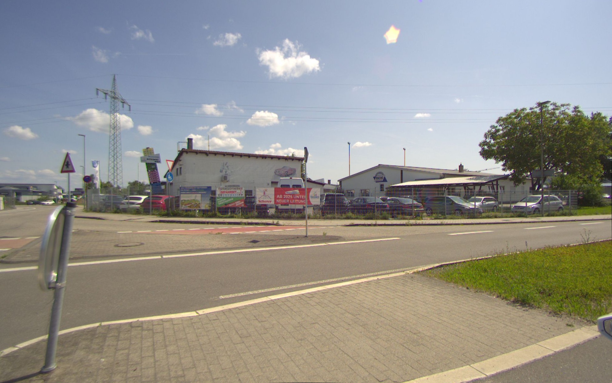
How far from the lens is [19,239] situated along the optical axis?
30.6ft

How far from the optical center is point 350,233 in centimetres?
1172

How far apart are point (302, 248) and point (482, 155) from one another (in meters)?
37.9

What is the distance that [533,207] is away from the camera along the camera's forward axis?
23.5m

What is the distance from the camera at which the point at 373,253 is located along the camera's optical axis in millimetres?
7769

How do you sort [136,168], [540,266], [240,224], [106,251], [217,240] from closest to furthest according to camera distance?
1. [540,266]
2. [106,251]
3. [217,240]
4. [240,224]
5. [136,168]

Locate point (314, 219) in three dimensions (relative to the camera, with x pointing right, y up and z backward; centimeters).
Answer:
(37, -143, -1790)

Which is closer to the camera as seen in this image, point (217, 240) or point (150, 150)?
point (217, 240)

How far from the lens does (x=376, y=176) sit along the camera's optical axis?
164ft

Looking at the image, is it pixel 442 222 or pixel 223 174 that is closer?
pixel 442 222

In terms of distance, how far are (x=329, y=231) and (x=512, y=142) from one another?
29.7 m

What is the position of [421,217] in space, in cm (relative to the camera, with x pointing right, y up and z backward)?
(689, -137, -1903)

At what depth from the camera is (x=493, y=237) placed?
11.2m

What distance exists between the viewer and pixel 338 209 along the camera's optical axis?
64.7 feet

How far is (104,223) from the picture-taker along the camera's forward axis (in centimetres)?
1458

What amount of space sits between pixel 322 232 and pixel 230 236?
10.5ft

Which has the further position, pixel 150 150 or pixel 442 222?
pixel 150 150

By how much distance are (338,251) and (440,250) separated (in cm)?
280

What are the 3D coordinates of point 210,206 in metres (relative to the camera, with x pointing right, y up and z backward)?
(-6.23, -0.74, -19.90)

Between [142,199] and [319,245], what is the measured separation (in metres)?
17.7

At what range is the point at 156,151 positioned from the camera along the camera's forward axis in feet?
135

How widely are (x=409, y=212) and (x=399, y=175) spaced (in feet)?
88.8

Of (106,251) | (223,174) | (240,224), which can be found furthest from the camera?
(223,174)
